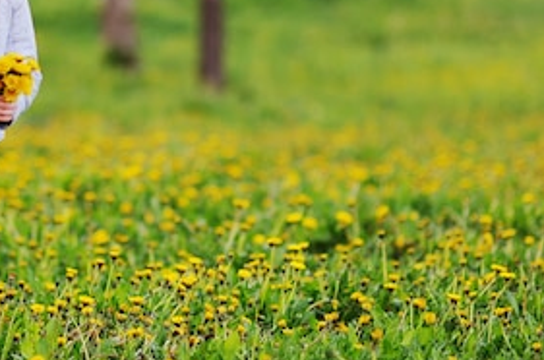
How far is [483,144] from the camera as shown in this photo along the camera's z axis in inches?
386

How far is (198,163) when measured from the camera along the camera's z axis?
6963 millimetres

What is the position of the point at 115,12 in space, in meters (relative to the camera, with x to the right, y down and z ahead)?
(-2.19, -2.34, 15.05)

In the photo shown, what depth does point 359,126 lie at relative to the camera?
36.9 ft

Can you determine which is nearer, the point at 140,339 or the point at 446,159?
the point at 140,339

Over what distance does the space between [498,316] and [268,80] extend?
1144 centimetres

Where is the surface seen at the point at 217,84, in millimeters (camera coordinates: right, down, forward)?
(-658, -1163, 13216)

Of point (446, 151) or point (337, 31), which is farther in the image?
point (337, 31)

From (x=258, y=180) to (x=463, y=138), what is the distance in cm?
410

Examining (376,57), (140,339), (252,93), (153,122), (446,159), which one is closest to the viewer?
(140,339)

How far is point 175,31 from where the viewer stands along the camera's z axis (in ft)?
62.2

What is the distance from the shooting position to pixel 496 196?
6.06 metres

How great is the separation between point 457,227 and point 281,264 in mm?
1132

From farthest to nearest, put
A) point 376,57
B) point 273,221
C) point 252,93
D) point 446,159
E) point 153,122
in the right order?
1. point 376,57
2. point 252,93
3. point 153,122
4. point 446,159
5. point 273,221

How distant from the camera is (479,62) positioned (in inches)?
679

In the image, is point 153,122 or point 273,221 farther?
point 153,122

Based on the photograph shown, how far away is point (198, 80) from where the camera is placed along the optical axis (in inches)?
543

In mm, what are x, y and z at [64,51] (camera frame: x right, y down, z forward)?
(-3117, -1933, 16172)

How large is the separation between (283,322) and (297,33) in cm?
1547

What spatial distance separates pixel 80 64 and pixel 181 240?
1038 cm

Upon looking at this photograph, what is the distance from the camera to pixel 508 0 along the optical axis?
21892mm

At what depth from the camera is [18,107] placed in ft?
10.6

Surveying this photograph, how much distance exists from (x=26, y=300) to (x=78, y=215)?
47.4 inches
